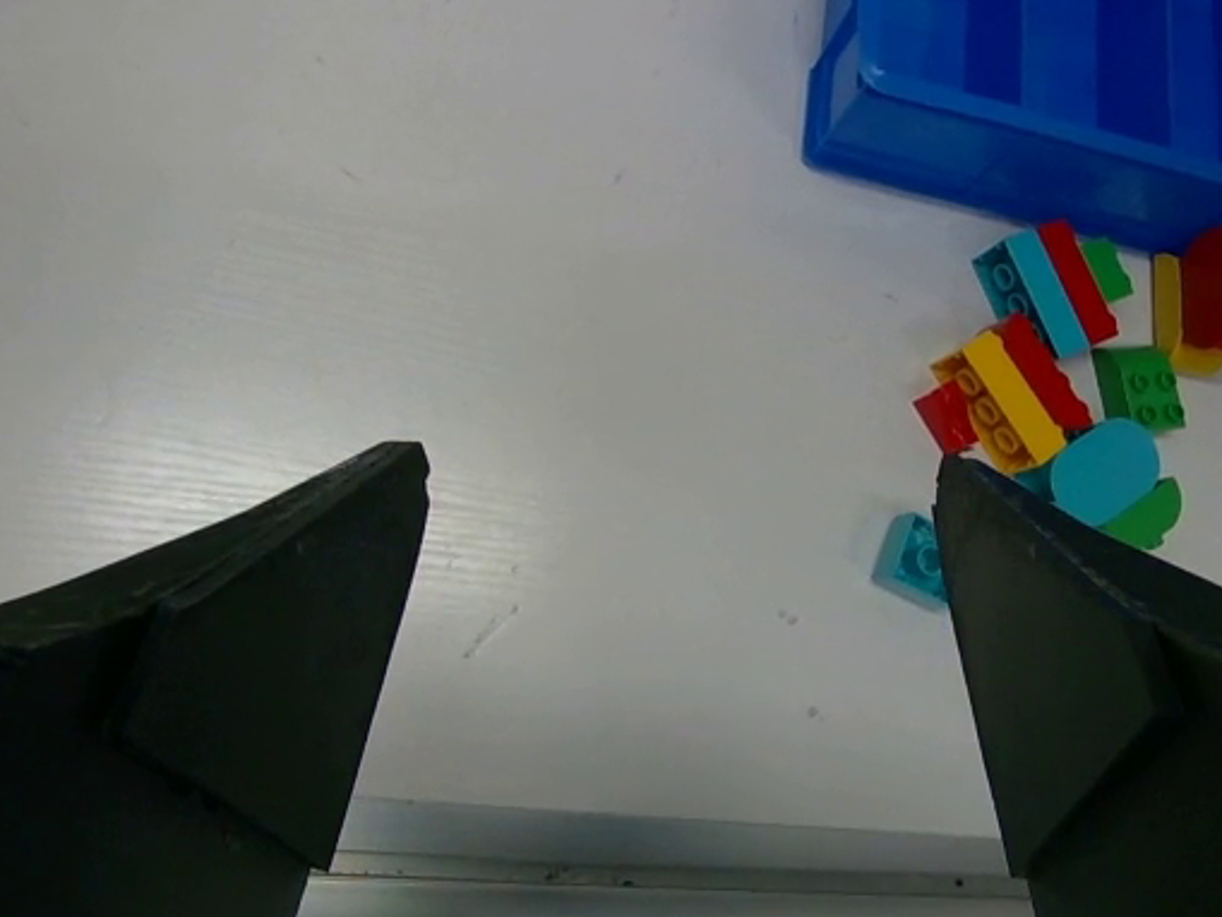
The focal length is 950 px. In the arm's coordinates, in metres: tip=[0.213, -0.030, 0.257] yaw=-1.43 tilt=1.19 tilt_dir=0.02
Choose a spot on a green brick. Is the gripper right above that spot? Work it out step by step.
Green brick: pixel (1136, 382)
Spot straight below the gripper: (528, 581)
Offset right in the picture ≈ 0.286 m
Offset up in the picture ≈ 0.100 m
Picture right, in the arm's axes = (cos(yaw), sin(yaw)) = (cos(-1.43), sin(-1.43)) = (0.140, -0.990)
Picture up, in the arm's axes = (-sin(yaw), cos(yaw)) = (0.990, 0.140)
Move = offset right · picture right + offset up · picture up = 0.286 · (0.140, -0.990) + 0.100 · (0.990, 0.140) = (0.139, -0.269) m
Goal = tip + move = (0.213, -0.030) + (0.139, -0.269) = (0.352, -0.299) m
Length of the move = √(0.139² + (-0.269)²) = 0.303 m
Lined up (within 0.02 m)? 0.303 ≥ 0.02, so no
